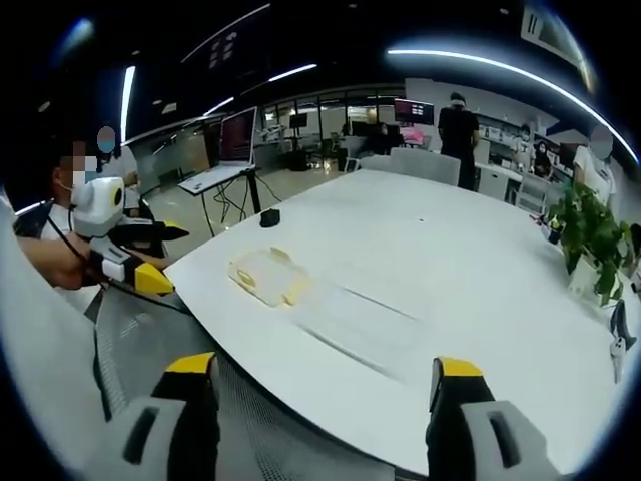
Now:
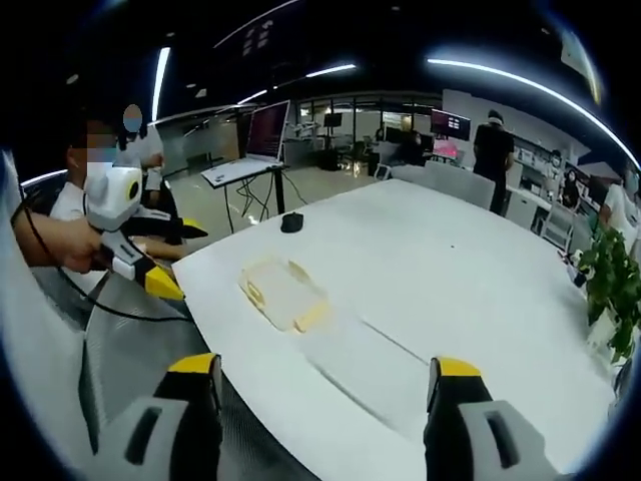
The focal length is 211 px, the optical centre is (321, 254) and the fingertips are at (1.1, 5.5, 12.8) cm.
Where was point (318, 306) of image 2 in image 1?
[301, 281]
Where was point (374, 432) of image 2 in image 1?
[370, 381]
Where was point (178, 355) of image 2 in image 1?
[176, 352]
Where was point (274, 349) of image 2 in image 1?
[268, 323]
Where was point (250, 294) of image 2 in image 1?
[241, 280]
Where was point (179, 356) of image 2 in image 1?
[177, 354]
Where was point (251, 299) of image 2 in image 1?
[242, 284]
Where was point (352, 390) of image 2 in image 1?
[344, 346]
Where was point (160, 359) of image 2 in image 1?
[161, 352]
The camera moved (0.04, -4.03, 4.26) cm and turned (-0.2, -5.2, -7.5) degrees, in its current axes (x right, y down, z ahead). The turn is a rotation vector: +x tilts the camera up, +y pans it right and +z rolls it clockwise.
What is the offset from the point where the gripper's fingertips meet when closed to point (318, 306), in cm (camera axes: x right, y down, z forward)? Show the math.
Match in image 1: (301, 281)
Lens distortion: small
Corrected for the turn = (301, 281) rotated by (0.2, 5.2, 7.5) degrees = (317, 279)
Disparity in y = 279 - 306 = -27 px
Pixels from centre = 279 - 254 = 25 px
Depth = (focal length × move down - pixels from centre × move ahead) / disparity = (211 × (-4.03) - 25 × 4.26) / (-27) = (-850.33 - 106.5) / (-27) = -956.83 / (-27) = 35.4 cm
Right of the camera = (x - centre x) × depth / focal length = (318 - 321) × 35.4 / 211 = -0.5 cm
Down from the camera = (y - centre y) × depth / focal length = (306 - 254) × 35.4 / 211 = 8.7 cm
Offset = (right, down, depth) - fingertips = (-0.5, 8.7, 35.4) - (1.1, 5.5, 12.8) = (-1.6, 3.2, 22.6) cm
Between the fingers? no
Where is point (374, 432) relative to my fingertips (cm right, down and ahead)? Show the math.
Match in image 1: (370, 381)
Lens distortion: too large to triangulate
Depth by eye ≈ 17.5 cm
Right of the camera ≈ 6.1 cm
Down from the camera ≈ 20.6 cm
Offset = (right, down, depth) - fingertips = (6.1, 20.6, 17.5) - (1.1, 5.5, 12.8) = (5.0, 15.1, 4.7) cm
Between the fingers? no
